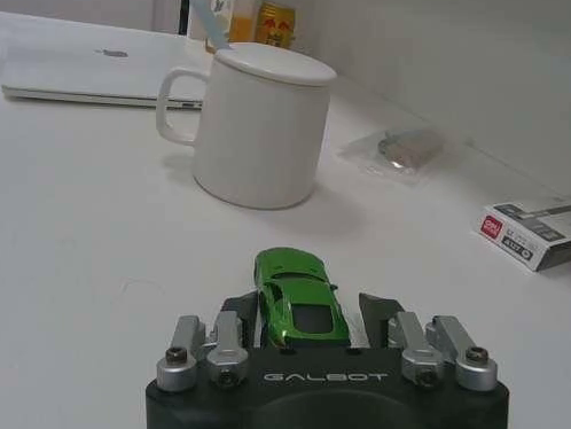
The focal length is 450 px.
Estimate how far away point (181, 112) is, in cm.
45.2
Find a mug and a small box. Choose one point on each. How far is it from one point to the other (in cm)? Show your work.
Mug: at (265, 129), depth ~ 28.6 cm
Small box: at (553, 232), depth ~ 32.7 cm
Gap across the image ~ 22.0 cm
Depth gap = 32.7 - 28.6 = 4.1 cm
Total distance = sqrt(gap across the image**2 + depth gap**2) = sqrt(22.0**2 + 4.1**2) = 22.4 cm
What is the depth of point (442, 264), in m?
0.302
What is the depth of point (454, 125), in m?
0.587
